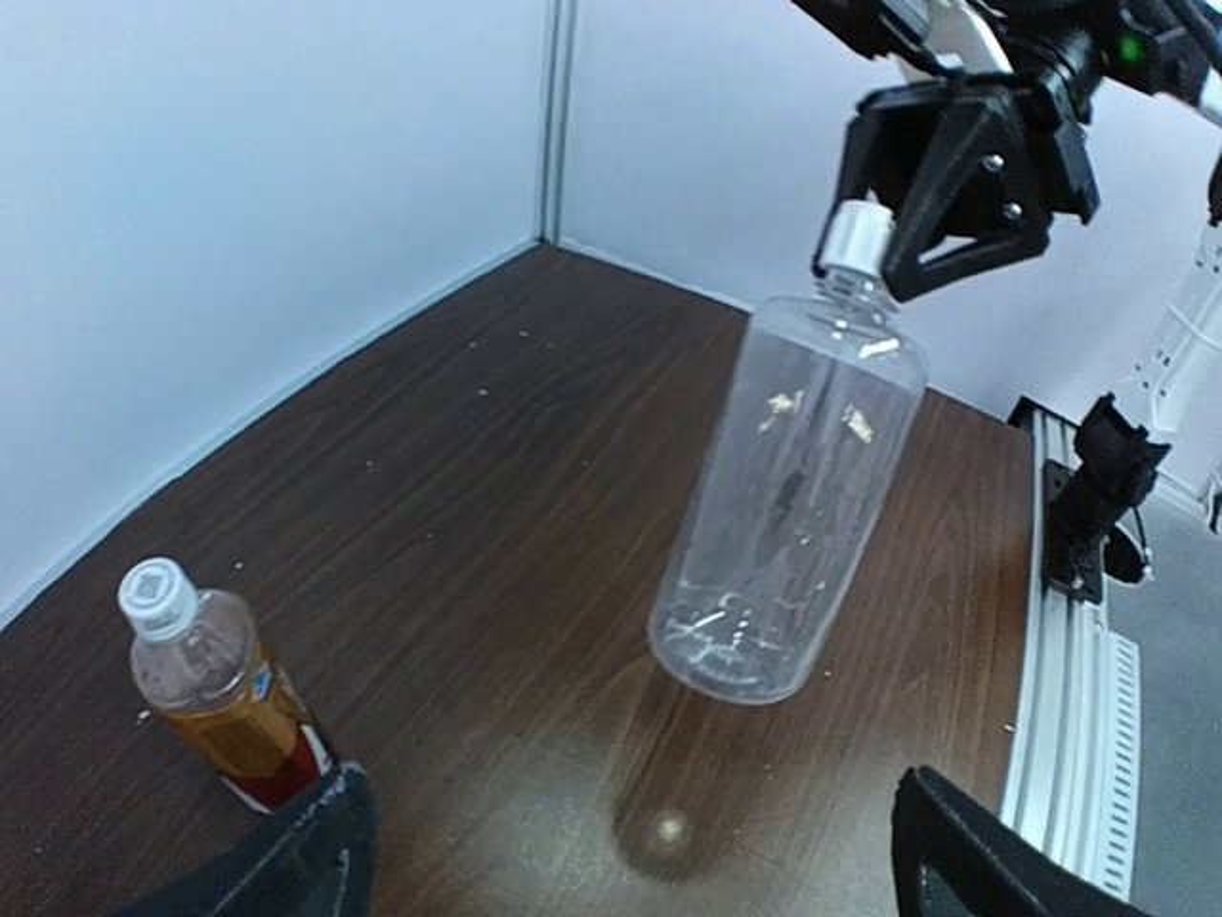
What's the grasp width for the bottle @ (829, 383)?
6.3cm.
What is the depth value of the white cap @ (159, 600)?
20.2cm.
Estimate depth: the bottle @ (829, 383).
19.4cm.
